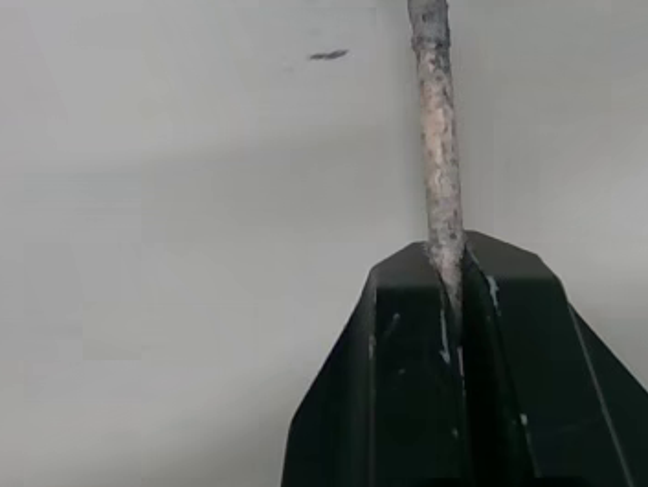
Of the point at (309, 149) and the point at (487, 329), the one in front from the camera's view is the point at (487, 329).
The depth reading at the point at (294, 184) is eleven centimetres.
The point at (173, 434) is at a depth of ten centimetres.
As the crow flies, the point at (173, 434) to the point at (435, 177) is five centimetres.
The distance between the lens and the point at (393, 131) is eleven centimetres.
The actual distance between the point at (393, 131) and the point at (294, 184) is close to two centimetres.
